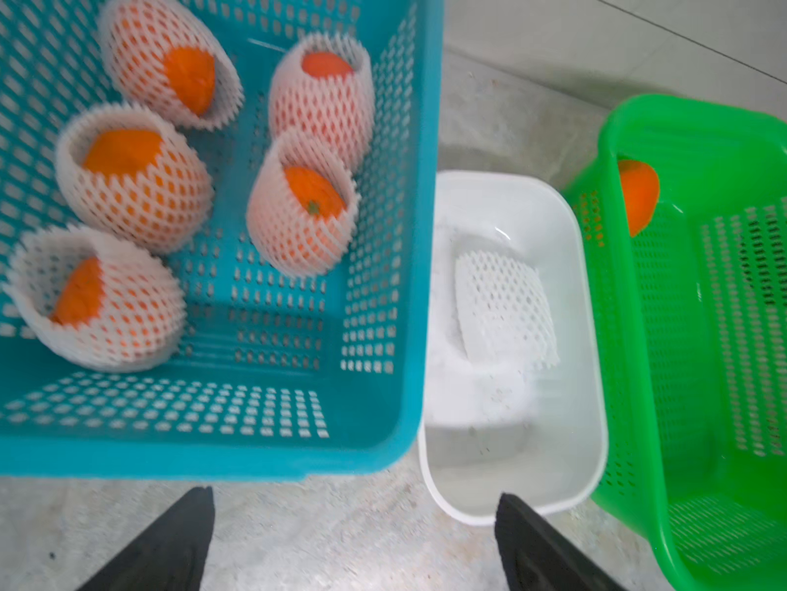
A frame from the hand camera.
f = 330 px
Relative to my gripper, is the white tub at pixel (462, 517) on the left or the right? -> Pretty sure it's right.
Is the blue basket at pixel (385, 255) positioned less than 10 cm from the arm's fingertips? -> No.
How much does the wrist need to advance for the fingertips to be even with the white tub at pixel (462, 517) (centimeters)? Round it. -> 8 cm along the approach axis.
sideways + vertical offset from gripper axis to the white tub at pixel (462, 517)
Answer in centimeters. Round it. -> It's 7 cm right and 13 cm down in the gripper's frame.
